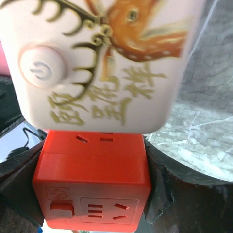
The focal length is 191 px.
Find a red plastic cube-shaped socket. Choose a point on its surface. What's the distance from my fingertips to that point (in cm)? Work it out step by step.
Where the fingertips would meet: at (96, 139), depth ≈ 14.9 cm
Red plastic cube-shaped socket: at (92, 194), depth ≈ 9.5 cm
Forward = object depth - fingertip depth = 9.5 - 14.9 = -5.4 cm
Right of the fingertips ≈ 0.0 cm
Down from the fingertips ≈ 2.1 cm
Straight-line distance = √(forward² + right² + down²) = √((-5.4)² + 0.0² + 2.1²) = 5.8 cm
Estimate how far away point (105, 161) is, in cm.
9.9
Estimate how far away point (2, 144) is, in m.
0.811
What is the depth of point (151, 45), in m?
0.055
